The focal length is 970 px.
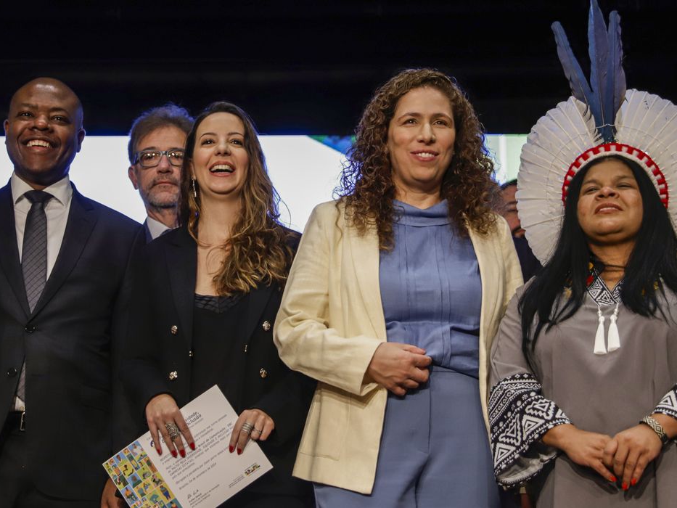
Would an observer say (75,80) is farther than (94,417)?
Yes

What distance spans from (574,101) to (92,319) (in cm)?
181

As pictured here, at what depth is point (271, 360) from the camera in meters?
3.17

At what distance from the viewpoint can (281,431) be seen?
3021 millimetres

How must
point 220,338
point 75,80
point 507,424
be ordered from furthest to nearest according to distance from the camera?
point 75,80
point 220,338
point 507,424

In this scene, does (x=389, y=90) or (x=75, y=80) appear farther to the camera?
(x=75, y=80)

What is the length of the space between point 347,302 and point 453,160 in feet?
2.21

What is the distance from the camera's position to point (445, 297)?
9.49ft

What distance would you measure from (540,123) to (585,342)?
782 millimetres

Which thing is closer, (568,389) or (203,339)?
(568,389)

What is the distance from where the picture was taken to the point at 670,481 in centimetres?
250

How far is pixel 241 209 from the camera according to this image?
3.51 m

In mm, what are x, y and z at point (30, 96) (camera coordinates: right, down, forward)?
(-1204, -615, 3848)

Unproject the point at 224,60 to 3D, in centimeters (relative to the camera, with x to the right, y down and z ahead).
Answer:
(-75, -127, 641)

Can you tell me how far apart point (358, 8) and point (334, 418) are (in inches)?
147

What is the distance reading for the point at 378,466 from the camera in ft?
9.03

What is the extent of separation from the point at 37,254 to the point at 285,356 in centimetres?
113

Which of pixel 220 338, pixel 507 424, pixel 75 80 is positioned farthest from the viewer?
pixel 75 80

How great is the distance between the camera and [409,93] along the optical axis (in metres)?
3.21

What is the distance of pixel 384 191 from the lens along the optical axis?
124 inches

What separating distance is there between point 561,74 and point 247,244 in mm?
3657

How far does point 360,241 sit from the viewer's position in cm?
301

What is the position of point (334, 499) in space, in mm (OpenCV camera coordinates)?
(-10, 697, 2762)
